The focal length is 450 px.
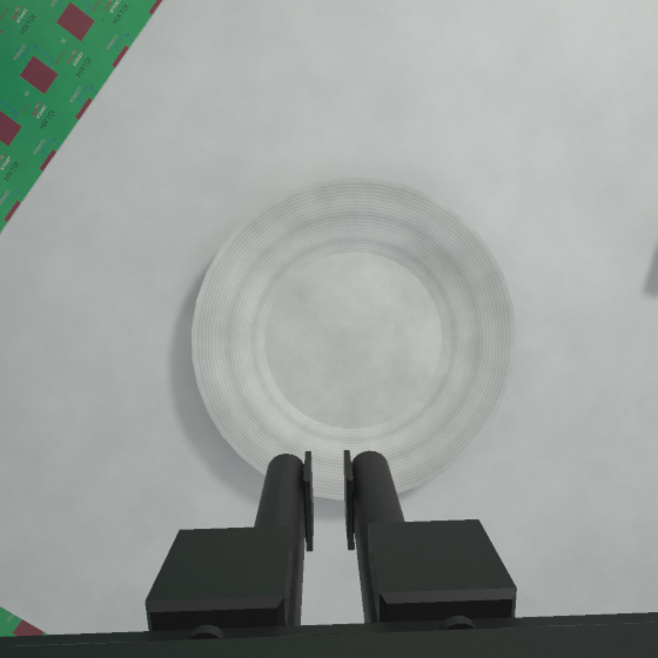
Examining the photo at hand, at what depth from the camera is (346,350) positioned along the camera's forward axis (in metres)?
0.320

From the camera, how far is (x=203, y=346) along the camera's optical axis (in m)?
0.300

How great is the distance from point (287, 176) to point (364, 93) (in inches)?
3.01

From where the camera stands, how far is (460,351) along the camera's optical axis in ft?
1.054

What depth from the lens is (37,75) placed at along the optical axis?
1.151 meters

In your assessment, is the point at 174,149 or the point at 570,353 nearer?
the point at 174,149

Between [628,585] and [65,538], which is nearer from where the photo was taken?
[65,538]

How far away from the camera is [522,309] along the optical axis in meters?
0.330

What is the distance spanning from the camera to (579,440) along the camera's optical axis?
34.4 cm

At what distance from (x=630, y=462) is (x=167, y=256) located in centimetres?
37.7

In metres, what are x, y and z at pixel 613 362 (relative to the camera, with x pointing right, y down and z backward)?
(0.214, 0.025, -0.339)

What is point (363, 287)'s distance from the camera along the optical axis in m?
0.316

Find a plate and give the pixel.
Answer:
(354,333)

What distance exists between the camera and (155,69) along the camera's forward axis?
29.5cm

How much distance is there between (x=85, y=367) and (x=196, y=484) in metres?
0.114

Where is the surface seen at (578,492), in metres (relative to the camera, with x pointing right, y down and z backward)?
(0.193, 0.126, -0.349)

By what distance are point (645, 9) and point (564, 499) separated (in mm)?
356

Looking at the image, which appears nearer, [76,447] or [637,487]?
[76,447]
